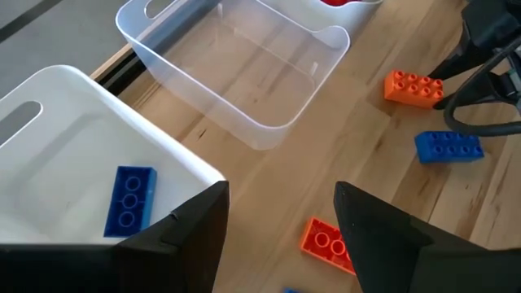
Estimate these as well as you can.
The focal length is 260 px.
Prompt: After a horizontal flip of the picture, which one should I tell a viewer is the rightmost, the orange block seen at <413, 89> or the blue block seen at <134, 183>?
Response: the blue block

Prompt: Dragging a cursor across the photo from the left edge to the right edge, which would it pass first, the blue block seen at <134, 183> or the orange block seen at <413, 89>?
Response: the blue block

